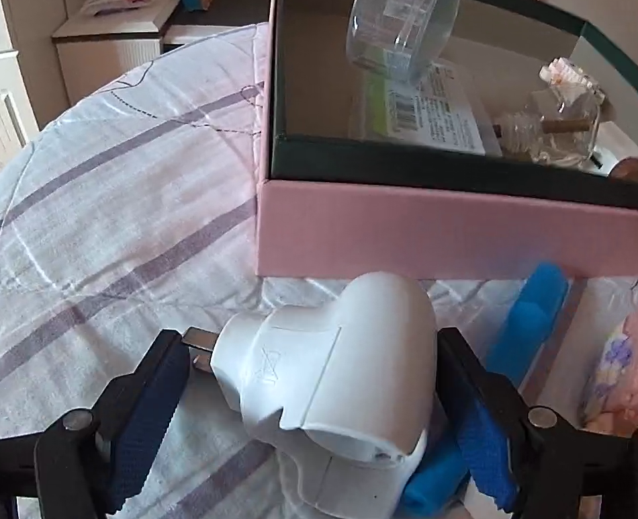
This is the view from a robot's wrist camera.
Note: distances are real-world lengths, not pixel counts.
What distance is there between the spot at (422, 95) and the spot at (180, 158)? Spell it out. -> ten centimetres
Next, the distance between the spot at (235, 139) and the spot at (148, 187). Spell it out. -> five centimetres
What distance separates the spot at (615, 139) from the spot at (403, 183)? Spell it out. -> eighteen centimetres
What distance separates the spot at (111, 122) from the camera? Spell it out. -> seventeen centimetres
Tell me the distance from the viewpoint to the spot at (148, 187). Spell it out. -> fifteen centimetres
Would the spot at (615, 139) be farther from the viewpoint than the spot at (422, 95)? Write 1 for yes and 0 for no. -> 1
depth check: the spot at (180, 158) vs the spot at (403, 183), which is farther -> the spot at (180, 158)
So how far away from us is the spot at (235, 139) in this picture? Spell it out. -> seventeen centimetres
